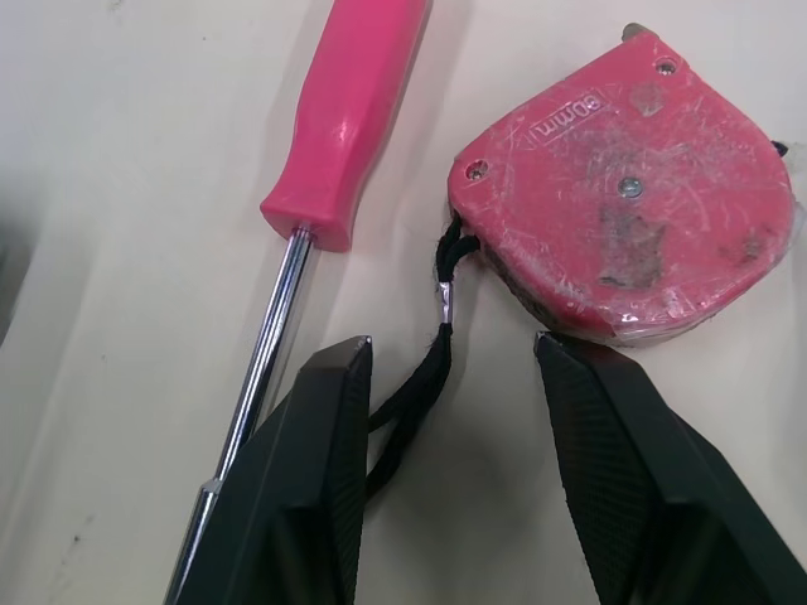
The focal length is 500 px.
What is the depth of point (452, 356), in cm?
10.7
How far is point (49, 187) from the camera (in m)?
0.135
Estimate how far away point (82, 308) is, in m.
0.123
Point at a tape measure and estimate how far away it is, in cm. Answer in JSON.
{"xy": [632, 241], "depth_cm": 9.0}
